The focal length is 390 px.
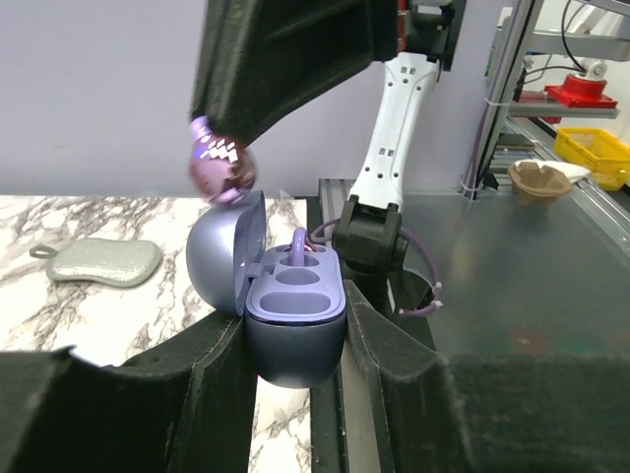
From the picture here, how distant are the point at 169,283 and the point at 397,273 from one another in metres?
0.33

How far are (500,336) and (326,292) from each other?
47.0 centimetres

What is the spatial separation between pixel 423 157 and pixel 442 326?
0.36 metres

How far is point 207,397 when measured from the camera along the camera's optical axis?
0.07 meters

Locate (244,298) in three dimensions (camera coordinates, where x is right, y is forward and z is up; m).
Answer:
(-0.019, 0.100, -0.015)

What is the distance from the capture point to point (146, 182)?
75.6cm

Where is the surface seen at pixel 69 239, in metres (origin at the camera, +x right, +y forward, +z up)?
(-0.398, 0.612, 0.002)

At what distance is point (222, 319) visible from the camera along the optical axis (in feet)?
0.32

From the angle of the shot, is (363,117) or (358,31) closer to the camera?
(358,31)

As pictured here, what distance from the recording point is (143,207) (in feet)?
2.26

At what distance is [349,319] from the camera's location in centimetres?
9.8

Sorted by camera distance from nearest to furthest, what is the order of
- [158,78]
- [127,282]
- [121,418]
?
1. [121,418]
2. [127,282]
3. [158,78]

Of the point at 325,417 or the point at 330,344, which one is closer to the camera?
the point at 330,344

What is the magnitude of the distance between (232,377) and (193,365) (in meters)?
0.02

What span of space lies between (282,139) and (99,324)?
0.43m

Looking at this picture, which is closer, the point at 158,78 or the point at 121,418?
the point at 121,418

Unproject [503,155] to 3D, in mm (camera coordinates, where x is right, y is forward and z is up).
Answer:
(435, 896, 201)

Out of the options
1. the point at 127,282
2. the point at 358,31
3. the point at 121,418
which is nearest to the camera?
the point at 121,418

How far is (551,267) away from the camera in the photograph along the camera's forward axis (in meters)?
0.60

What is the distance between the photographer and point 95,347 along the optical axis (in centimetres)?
45.9

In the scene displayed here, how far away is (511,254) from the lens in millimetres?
625

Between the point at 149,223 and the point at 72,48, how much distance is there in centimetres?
29.6

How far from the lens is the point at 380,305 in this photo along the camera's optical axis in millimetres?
518
